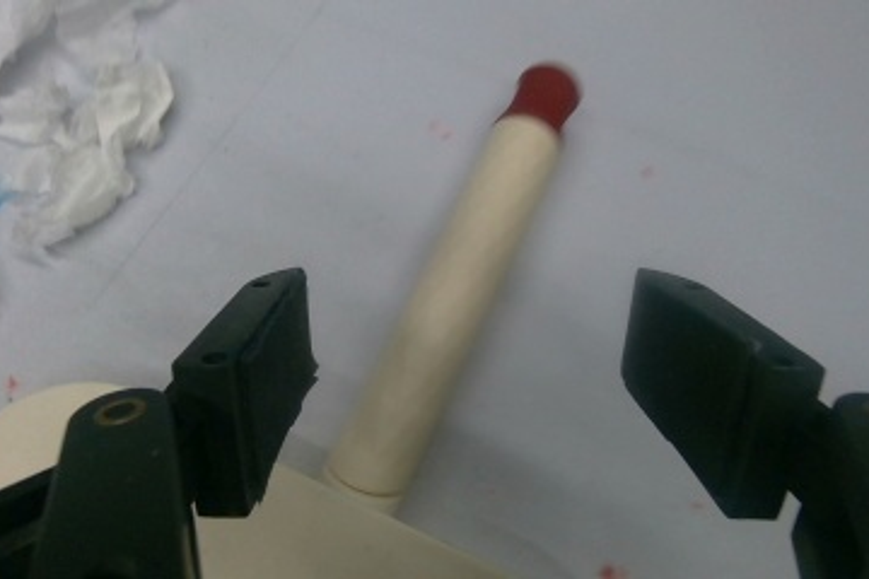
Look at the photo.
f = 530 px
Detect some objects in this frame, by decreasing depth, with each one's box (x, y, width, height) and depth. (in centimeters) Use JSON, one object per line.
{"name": "crumpled white tissue", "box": [5, 63, 169, 183], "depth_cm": 15.9}
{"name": "wooden rolling pin", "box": [326, 65, 253, 446], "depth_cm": 13.2}

